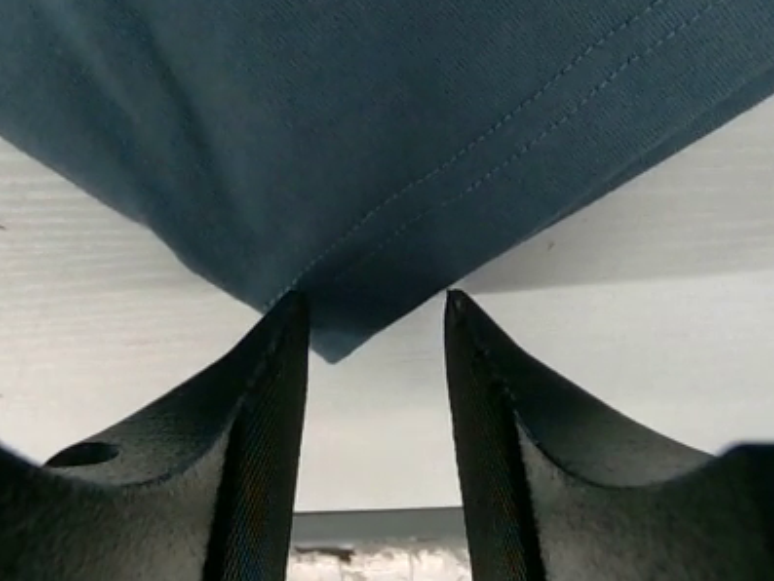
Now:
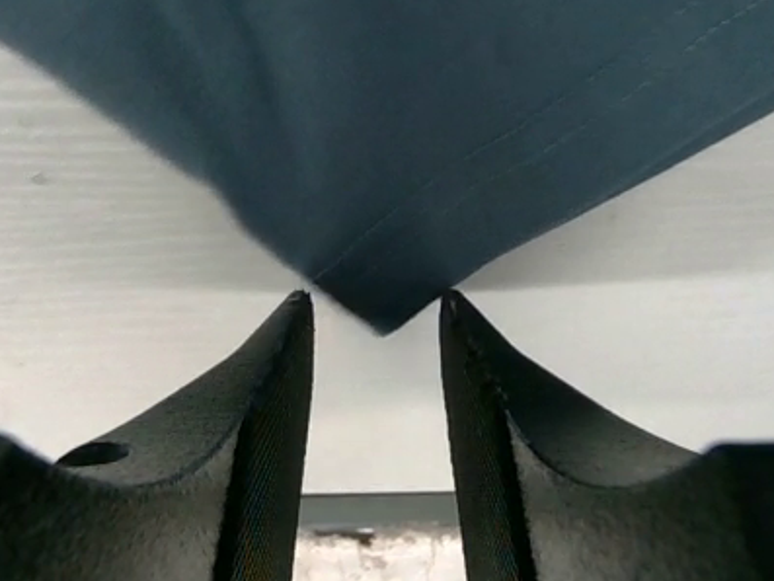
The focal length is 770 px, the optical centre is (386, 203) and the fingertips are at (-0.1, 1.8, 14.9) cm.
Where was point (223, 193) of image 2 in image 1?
[165, 239]
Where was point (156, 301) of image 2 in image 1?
[123, 334]
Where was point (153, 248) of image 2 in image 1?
[114, 286]
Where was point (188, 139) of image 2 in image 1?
[126, 188]
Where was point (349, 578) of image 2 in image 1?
out of view
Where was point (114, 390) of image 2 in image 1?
[90, 417]
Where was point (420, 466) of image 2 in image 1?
[393, 484]
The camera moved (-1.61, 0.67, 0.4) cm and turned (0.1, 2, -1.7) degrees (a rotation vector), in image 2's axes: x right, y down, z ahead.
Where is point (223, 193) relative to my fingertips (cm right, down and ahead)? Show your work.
Match in image 1: (165, 239)
Lens distortion: small
Corrected for the turn = (165, 239) rotated by (-0.1, -2, 1.7) degrees = (135, 234)
Disparity in x = 135 − 223 = -88 px
Pixels from centre = 135 − 386 = -251 px
Depth = (focal length × move right − pixels from centre × move ahead) / disparity = (770 × (-1.61) − (-251) × 0.4) / (-88) = (-1239.7 − (-100.4)) / (-88) = -1139.3 / (-88) = 12.9 cm
Right of the camera = (x − centre x) × depth / focal length = (223 − 386) × 12.9 / 770 = -2.7 cm
Down from the camera = (y − centre y) × depth / focal length = (193 − 203) × 12.9 / 770 = -0.2 cm
Offset = (right, down, depth) − fingertips = (-2.7, -0.2, 12.9) − (-0.1, 1.8, 14.9) = (-2.6, -2.0, -2.0) cm
Would closing now pinch that exact spot? no
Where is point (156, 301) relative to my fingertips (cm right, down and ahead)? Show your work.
Match in image 1: (123, 334)
Lens distortion: small
Corrected for the turn = (123, 334) rotated by (-0.1, -2, 1.7) degrees = (89, 329)
Disparity in x = 89 − 156 = -67 px
Pixels from centre = 89 − 386 = -297 px
Depth = (focal length × move right − pixels from centre × move ahead) / disparity = (770 × (-1.61) − (-297) × 0.4) / (-67) = (-1239.7 − (-118.8)) / (-67) = -1120.9 / (-67) = 16.7 cm
Right of the camera = (x − centre x) × depth / focal length = (156 − 386) × 16.7 / 770 = -5.0 cm
Down from the camera = (y − centre y) × depth / focal length = (301 − 203) × 16.7 / 770 = 2.1 cm
Offset = (right, down, depth) − fingertips = (-5.0, 2.1, 16.7) − (-0.1, 1.8, 14.9) = (-4.9, 0.3, 1.8) cm
Would closing now pinch that exact spot? maybe
